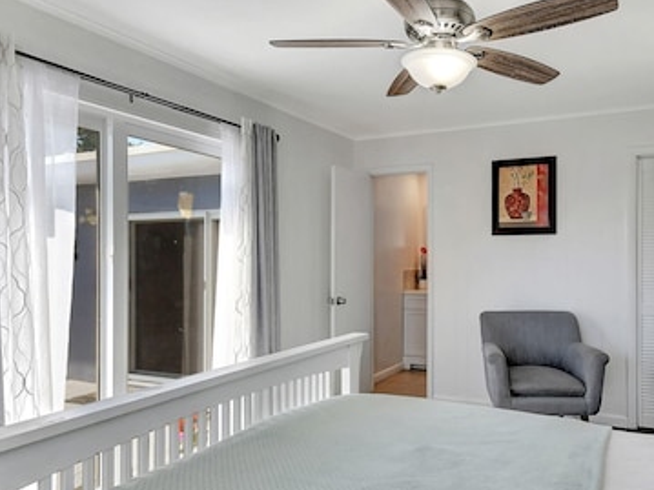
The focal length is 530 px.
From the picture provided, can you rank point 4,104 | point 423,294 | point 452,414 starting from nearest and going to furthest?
point 452,414 → point 4,104 → point 423,294

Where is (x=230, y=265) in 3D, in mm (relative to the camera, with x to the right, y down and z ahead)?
(-546, 121, 3255)

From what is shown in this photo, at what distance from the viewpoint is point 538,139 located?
12.6ft

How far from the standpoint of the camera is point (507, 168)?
12.9 feet

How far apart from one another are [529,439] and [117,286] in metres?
2.11

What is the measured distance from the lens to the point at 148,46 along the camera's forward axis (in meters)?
2.82

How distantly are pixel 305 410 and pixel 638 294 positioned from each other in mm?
2791

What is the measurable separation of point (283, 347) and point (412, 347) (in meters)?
2.51

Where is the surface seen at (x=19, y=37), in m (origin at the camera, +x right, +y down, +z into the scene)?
(-1.21, -0.83, 2.35)

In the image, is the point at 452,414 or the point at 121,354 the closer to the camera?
the point at 452,414

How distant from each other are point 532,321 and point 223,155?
237cm

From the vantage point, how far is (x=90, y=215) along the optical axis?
2.73 meters

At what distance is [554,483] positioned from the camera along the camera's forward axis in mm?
1204

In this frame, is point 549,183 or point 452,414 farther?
point 549,183

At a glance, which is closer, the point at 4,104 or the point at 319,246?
the point at 4,104

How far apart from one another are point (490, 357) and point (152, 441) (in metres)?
2.08

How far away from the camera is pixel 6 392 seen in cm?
220

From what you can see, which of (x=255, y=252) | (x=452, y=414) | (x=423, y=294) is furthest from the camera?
(x=423, y=294)

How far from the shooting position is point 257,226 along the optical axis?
3350 mm

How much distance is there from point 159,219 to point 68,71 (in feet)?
3.03

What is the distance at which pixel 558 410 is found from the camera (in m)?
2.97

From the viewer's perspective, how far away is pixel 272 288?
11.3ft

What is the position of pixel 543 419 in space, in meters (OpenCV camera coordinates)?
(0.75, 0.60, 1.72)
